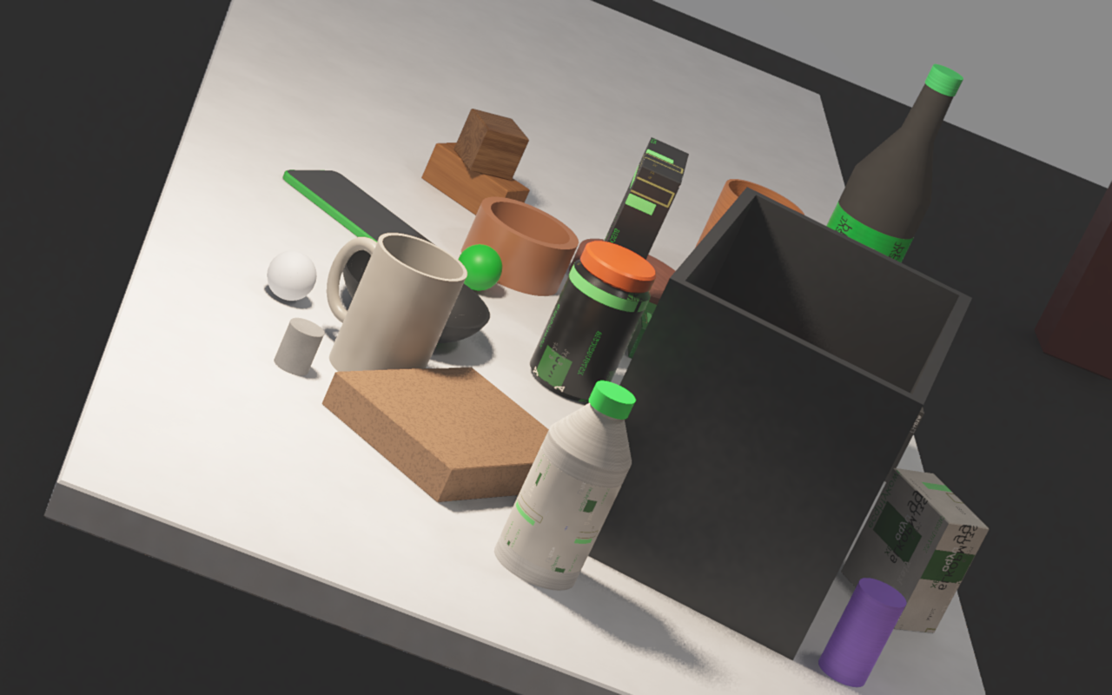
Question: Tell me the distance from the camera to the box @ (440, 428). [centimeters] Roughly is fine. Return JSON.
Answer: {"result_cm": 225}

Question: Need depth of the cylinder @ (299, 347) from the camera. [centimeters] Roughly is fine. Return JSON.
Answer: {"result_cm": 229}

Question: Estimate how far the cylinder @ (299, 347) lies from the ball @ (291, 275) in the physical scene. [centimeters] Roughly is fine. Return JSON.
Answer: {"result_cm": 13}

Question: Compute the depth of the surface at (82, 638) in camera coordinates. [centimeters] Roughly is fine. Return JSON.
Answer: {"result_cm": 337}

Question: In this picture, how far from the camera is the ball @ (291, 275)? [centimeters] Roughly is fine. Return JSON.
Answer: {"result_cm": 240}

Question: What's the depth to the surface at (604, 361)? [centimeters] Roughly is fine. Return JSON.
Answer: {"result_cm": 247}

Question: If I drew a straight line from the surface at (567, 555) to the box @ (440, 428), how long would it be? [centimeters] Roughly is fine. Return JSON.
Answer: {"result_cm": 17}

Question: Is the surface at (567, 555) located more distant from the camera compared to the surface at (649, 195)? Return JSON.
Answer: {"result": false}

